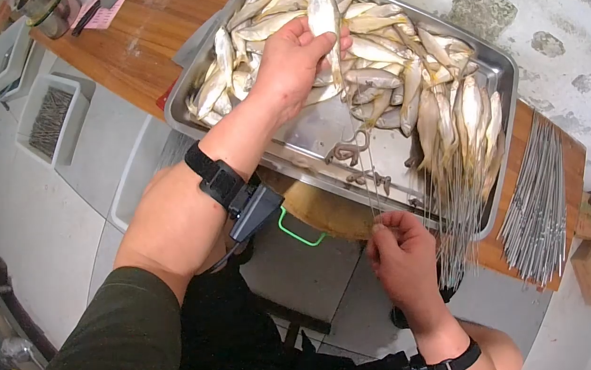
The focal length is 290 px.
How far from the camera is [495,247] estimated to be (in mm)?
501

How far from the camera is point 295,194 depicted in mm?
470

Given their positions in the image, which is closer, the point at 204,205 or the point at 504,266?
the point at 204,205

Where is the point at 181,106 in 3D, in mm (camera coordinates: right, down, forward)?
(-208, -132, 475)

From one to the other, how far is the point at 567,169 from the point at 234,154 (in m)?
0.785

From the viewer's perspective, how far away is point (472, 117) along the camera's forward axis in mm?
392

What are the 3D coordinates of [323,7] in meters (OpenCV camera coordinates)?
(0.024, -0.207, 0.296)

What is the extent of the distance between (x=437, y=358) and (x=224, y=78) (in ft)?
1.747

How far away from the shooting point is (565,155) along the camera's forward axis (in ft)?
1.671

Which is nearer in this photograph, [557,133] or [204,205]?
[204,205]

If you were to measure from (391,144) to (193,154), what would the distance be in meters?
0.329

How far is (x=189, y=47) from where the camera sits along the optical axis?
56.5cm

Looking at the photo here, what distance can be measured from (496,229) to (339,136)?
39.4 cm

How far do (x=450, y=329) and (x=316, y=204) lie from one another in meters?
0.275

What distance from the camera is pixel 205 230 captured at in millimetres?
281

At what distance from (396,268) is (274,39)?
0.285m

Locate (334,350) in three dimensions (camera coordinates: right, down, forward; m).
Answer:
(0.086, 0.486, 0.747)

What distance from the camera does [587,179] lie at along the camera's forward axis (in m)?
0.991

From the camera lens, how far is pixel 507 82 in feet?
1.438

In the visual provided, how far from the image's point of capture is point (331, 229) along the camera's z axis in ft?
1.517

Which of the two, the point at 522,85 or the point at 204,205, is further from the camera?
the point at 522,85
